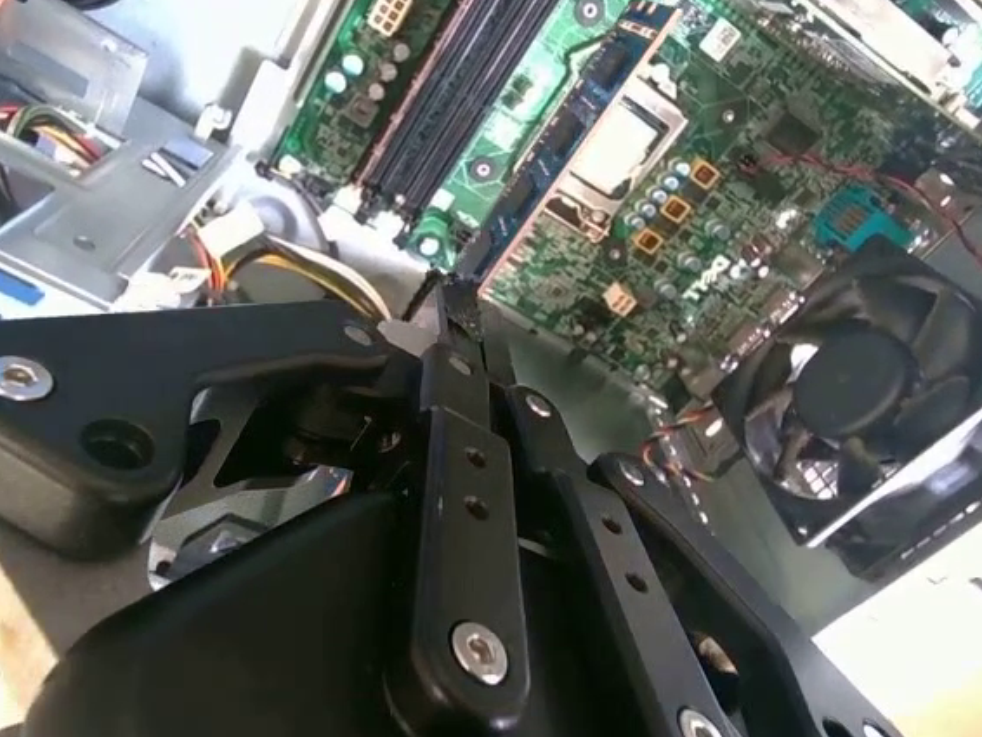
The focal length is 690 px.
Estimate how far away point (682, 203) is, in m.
0.30
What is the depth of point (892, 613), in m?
0.22
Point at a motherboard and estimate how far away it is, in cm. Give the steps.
Location: (628, 134)
Edges: (323, 61), (933, 243)
Size in pixels = √((933 − 323)² + (243 − 61)²) = 637 px
Physical size ≈ 25.8 cm
Distance = focal length × physical size / size in pixels = 690 × 25.8 / 637 = 27.9 cm
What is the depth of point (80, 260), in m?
0.19
